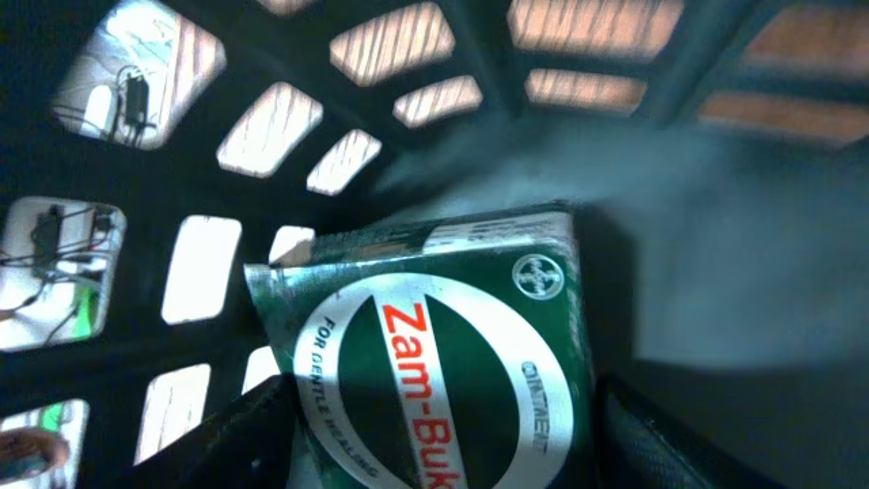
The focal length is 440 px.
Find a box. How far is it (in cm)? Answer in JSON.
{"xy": [424, 318], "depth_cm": 7.7}
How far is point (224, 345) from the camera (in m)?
0.088
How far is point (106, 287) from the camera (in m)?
0.065
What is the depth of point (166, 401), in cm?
7.9
